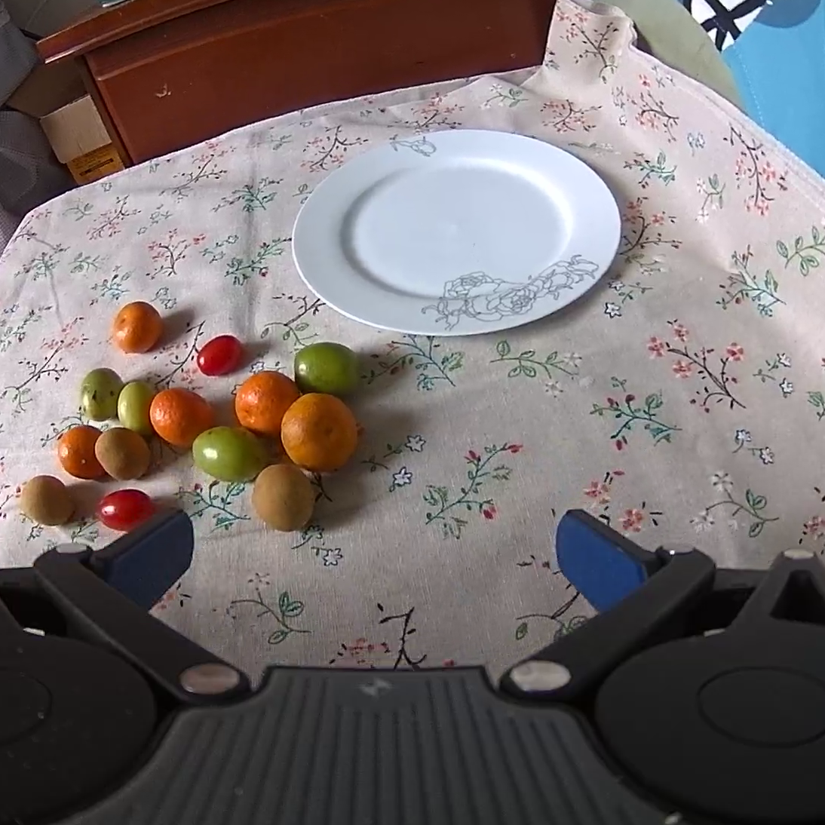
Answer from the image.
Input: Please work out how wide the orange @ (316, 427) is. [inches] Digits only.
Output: 1.3
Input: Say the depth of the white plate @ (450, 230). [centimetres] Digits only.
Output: 34.6
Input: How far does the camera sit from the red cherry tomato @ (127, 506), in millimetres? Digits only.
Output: 250
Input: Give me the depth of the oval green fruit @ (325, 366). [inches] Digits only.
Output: 10.6
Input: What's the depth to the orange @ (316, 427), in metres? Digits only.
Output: 0.241
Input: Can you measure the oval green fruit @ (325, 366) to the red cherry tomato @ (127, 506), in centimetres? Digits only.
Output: 11.9
